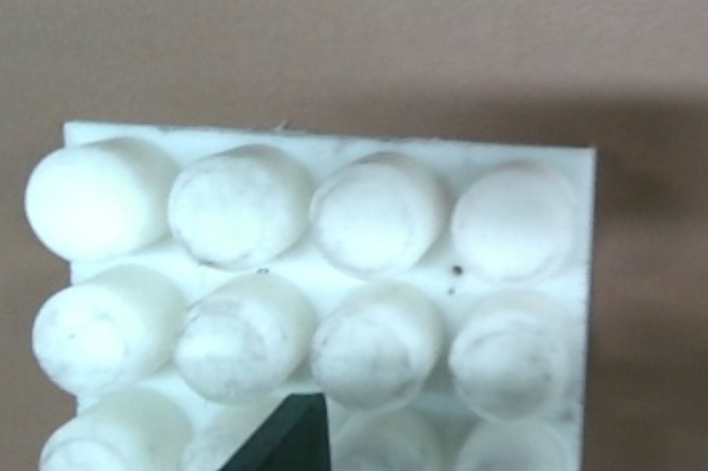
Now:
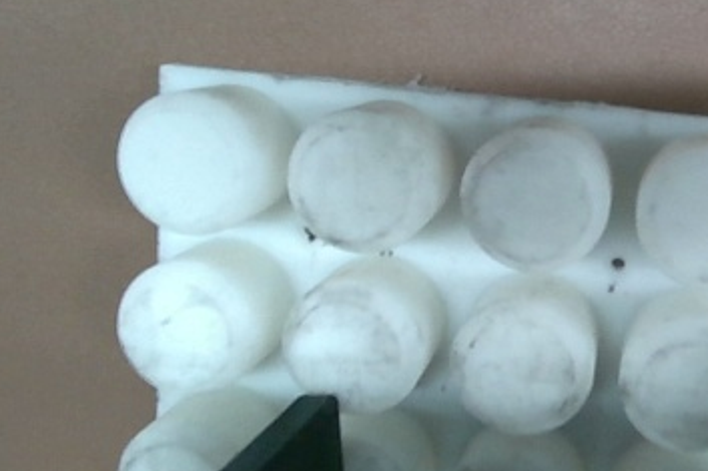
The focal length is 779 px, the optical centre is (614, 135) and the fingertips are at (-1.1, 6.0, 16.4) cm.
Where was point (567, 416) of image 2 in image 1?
[408, 397]
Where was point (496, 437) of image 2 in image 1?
[355, 418]
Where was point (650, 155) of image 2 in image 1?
[472, 179]
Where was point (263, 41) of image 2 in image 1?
[157, 98]
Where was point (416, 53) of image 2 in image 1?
[282, 103]
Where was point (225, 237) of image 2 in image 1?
[126, 264]
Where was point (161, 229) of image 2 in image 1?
[71, 260]
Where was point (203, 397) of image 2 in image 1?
[107, 398]
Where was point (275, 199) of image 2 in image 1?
[164, 231]
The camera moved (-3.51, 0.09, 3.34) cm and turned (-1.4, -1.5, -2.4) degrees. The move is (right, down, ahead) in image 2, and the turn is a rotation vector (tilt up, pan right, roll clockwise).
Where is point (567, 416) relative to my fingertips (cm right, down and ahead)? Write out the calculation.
In image 1: (408, 397)
Lens distortion: small
With the camera's turn undone = (408, 397) rotated by (1.4, 1.5, 2.4) degrees = (421, 366)
Parallax in x = 421 − 567 = -146 px
Pixels from centre = 421 − 614 = -193 px
Depth = (focal length × move right − pixels from centre × move ahead) / parallax = (779 × (-3.51) − (-193) × 3.34) / (-146) = (-2734.29 − (-644.62)) / (-146) = -2089.67 / (-146) = 14.3 cm
Right of the camera = (x − centre x) × depth / focal length = (567 − 614) × 14.3 / 779 = -0.9 cm
Down from the camera = (y − centre y) × depth / focal length = (416 − 135) × 14.3 / 779 = 5.2 cm
From the fingertips = (right, down, depth) − fingertips = (-0.9, 5.2, 14.3) − (-1.1, 6.0, 16.4) = (0.2, -0.8, -2.1) cm
Is that point where the fingertips would close? maybe
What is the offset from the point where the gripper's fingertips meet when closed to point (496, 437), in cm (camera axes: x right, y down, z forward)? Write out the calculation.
In image 1: (355, 418)
Lens distortion: small
With the camera's turn undone = (355, 418) rotated by (1.4, 1.5, 2.4) degrees = (369, 384)
Parallax in x = 369 − 496 = -127 px
Pixels from centre = 369 − 614 = -245 px
Depth = (focal length × move right − pixels from centre × move ahead) / parallax = (779 × (-3.51) − (-245) × 3.34) / (-127) = (-2734.29 − (-818.3)) / (-127) = -1915.99 / (-127) = 15.1 cm
Right of the camera = (x − centre x) × depth / focal length = (496 − 614) × 15.1 / 779 = -2.3 cm
Down from the camera = (y − centre y) × depth / focal length = (437 − 135) × 15.1 / 779 = 5.9 cm
From the fingertips = (right, down, depth) − fingertips = (-2.3, 5.9, 15.1) − (-1.1, 6.0, 16.4) = (-1.2, -0.1, -1.3) cm
Is that point where the fingertips would close? yes
